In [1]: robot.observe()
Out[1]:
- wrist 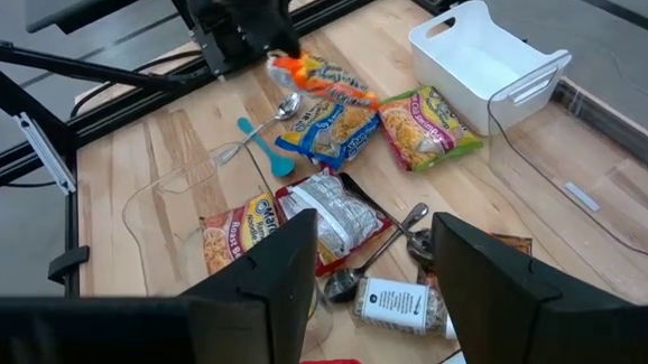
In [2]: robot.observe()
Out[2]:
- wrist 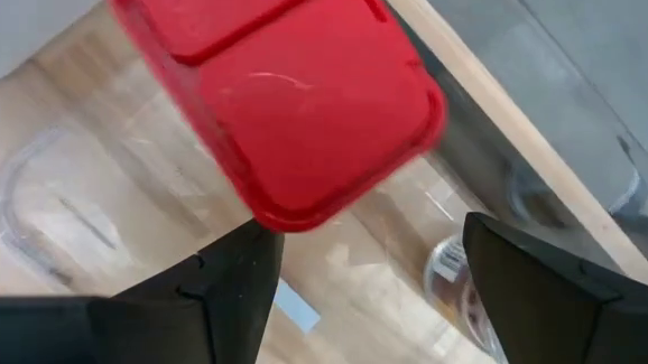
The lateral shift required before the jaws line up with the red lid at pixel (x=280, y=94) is 2.3cm to the left.
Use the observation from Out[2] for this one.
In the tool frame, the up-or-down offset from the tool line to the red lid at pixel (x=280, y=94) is 4.4cm up.
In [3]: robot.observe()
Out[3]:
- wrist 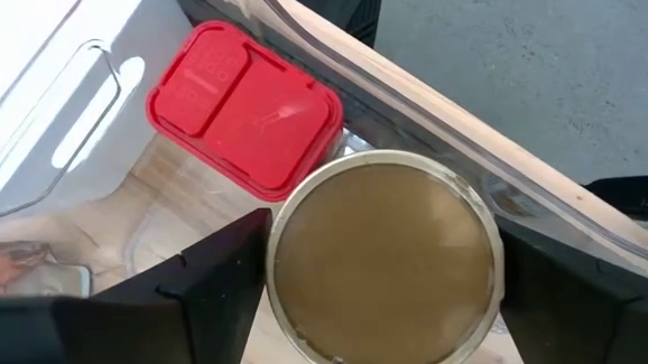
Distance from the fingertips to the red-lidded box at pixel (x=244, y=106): 6.5cm.
